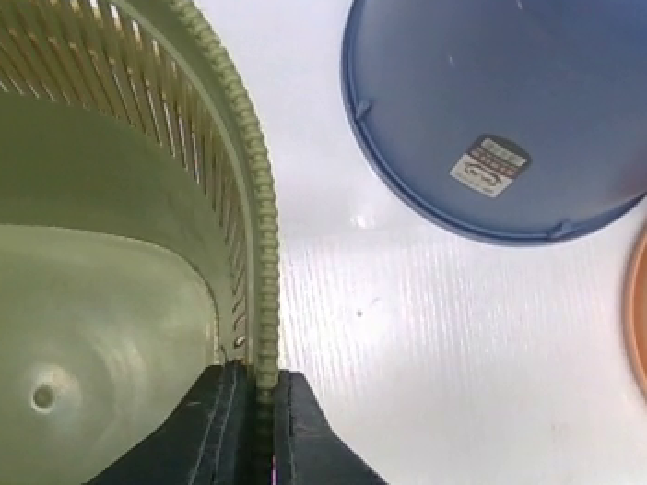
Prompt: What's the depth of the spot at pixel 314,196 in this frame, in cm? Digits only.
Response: 49.3

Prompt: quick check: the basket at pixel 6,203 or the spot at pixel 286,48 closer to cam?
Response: basket at pixel 6,203

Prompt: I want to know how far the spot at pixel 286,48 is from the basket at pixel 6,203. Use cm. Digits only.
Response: 27.8

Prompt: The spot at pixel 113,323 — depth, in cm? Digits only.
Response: 28.8

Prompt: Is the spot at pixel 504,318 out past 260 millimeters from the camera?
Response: Yes

